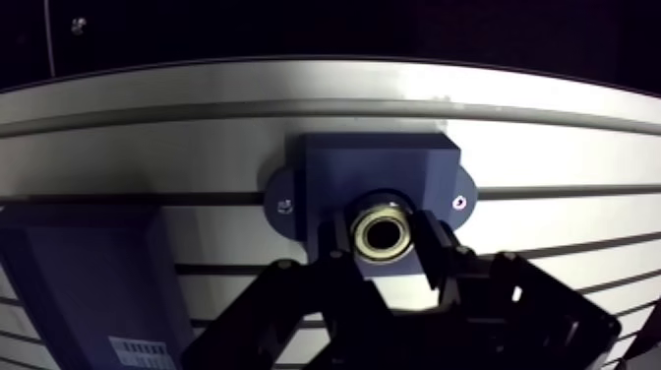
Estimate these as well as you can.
- Locate a bearing and estimate the distance from the camera (cm).
- column 382, row 231, 18 cm
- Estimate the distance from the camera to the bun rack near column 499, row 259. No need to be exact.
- I don't see the bun rack anywhere in the frame.
- Depth-wise, which is further back, the spot at pixel column 216, row 233 or the blue housing near column 374, row 167?
- The more distant is the spot at pixel column 216, row 233.
